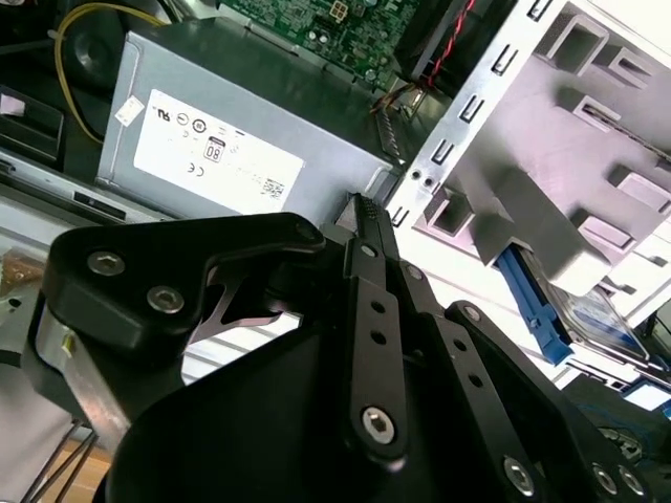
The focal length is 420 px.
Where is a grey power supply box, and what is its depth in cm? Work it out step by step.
Position in the image: (226, 125)
Opposite edges: (114, 100), (385, 155)
Apparent span = sqrt((385 - 114)^2 + (155 - 100)^2) = 277 px
Real span: about 13.2 cm
Distance = focal length * real span / apparent span = 420 * 13.2 / 277 = 20.0 cm
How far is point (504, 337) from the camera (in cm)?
11.2
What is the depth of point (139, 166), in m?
0.210
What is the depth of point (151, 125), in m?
0.199
